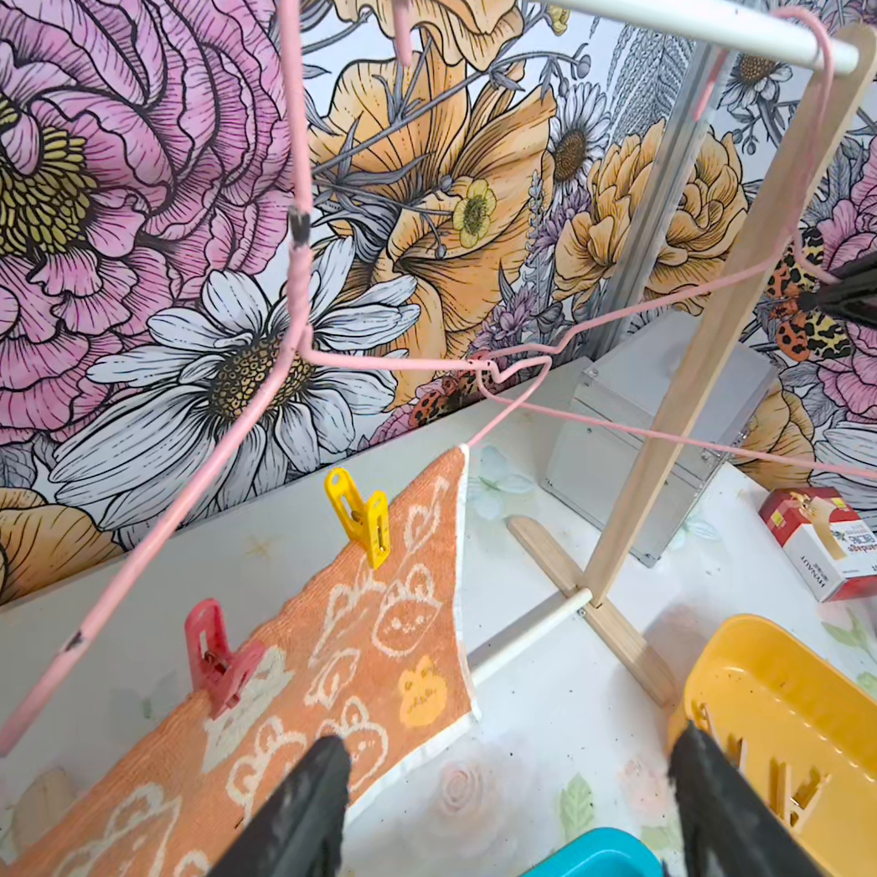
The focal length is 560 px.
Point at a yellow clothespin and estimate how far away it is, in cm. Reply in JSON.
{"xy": [361, 516], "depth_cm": 25.0}
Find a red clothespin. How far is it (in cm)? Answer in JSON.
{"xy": [219, 657], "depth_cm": 20.3}
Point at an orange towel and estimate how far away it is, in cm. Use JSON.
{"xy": [341, 625], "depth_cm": 27.2}
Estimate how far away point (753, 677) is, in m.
0.55
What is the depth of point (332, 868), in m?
0.08
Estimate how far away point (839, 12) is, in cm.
61.3
